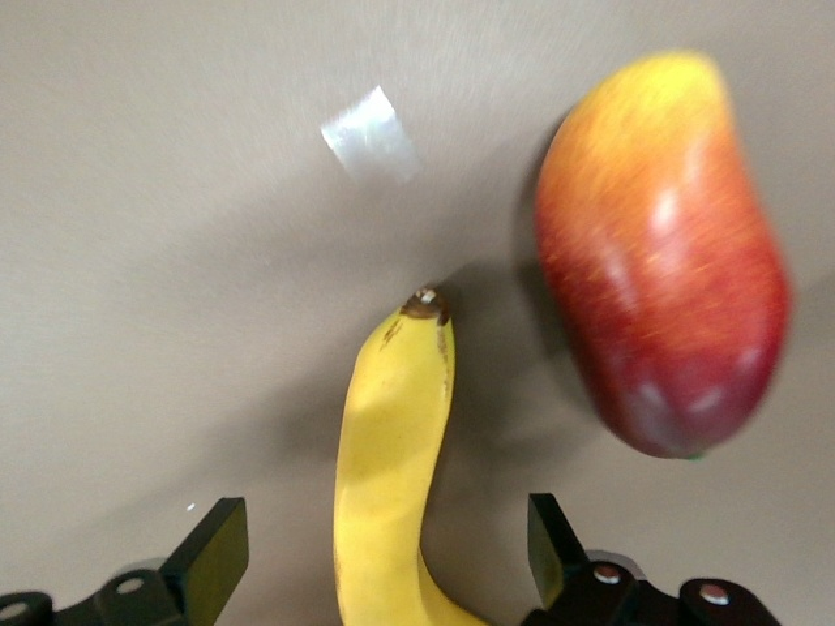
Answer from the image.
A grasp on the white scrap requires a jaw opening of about 0.024 m.
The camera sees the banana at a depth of 0.165 m.
